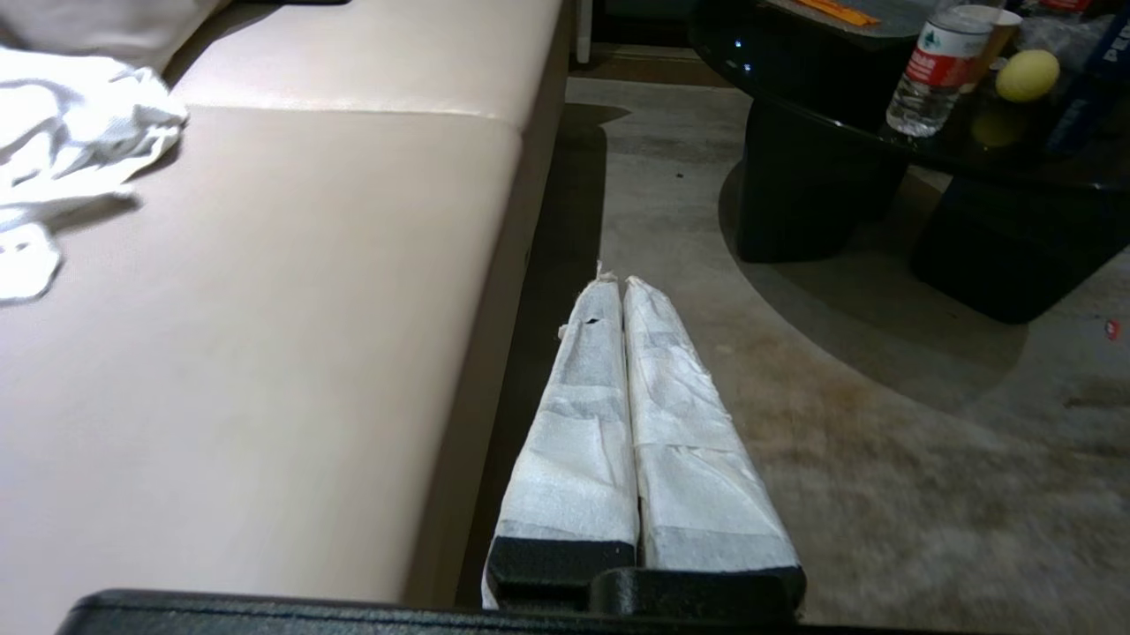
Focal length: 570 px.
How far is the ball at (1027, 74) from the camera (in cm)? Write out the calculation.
Actual size: about 6.7 cm
Endpoints: (1027, 49), (1027, 101)
Size in the image = 101 - 49 = 52 px
Distance from the camera = focal length * actual size / size in the image = 570 * 6.7 / 52 = 73.4 cm
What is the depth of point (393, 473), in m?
0.351
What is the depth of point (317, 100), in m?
0.755
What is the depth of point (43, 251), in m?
0.474
